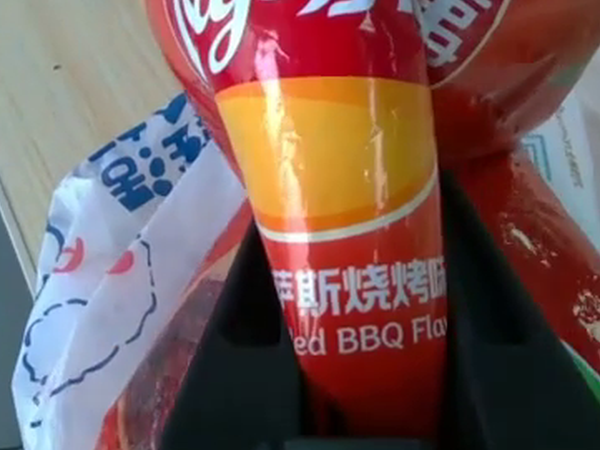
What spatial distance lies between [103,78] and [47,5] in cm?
8.4

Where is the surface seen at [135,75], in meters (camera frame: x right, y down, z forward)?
(-0.095, -0.087, 0.315)

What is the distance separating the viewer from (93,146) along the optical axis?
0.28 m

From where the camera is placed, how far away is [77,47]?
1.070 feet

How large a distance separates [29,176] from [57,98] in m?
0.06

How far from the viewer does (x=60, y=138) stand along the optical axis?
28.5cm

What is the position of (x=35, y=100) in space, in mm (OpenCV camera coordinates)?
(-145, -69, 300)

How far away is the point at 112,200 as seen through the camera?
0.22 metres

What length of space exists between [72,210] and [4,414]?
108.2cm

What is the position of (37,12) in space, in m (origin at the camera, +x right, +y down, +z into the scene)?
(-0.166, -0.135, 0.343)

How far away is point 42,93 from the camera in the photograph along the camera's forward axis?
30.3cm

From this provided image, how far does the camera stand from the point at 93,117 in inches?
11.60

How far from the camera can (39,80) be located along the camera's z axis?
308 millimetres

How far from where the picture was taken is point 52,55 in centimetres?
32.0

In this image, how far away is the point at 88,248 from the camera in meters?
0.20
